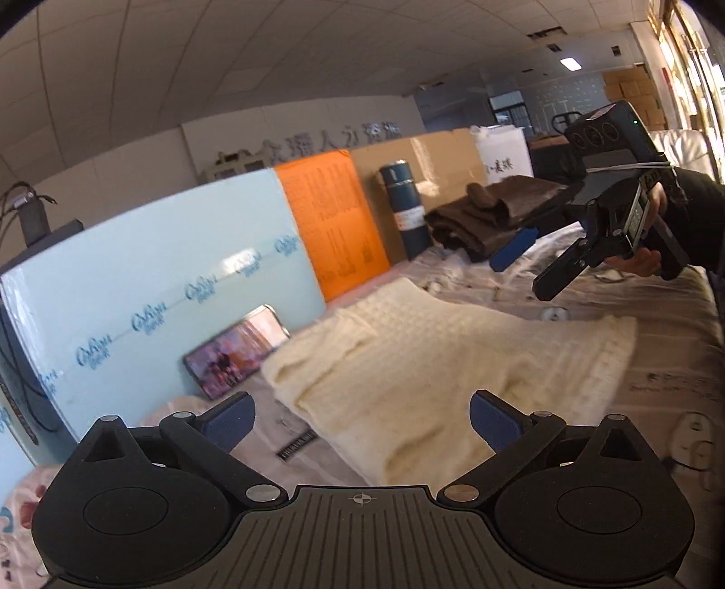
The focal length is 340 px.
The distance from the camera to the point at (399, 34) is 277.9 centimetres.
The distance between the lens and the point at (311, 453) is 24.6 centimetres.
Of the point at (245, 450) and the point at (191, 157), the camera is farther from the point at (191, 157).
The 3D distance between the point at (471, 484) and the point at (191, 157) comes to 432.3 centimetres.
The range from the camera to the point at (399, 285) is 46.7 centimetres.
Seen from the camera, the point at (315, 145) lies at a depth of 434.4 centimetres.
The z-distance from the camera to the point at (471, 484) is 6.4 centimetres.
